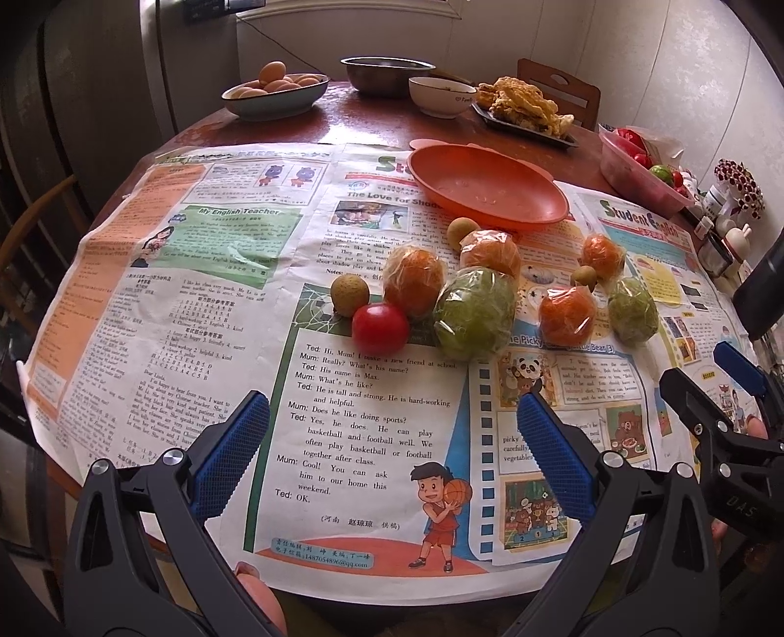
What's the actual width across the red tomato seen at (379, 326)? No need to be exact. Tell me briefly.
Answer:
Looks like 3 cm.
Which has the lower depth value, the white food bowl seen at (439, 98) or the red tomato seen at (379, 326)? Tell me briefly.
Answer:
the red tomato
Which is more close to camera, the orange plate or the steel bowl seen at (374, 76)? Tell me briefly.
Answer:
That's the orange plate.
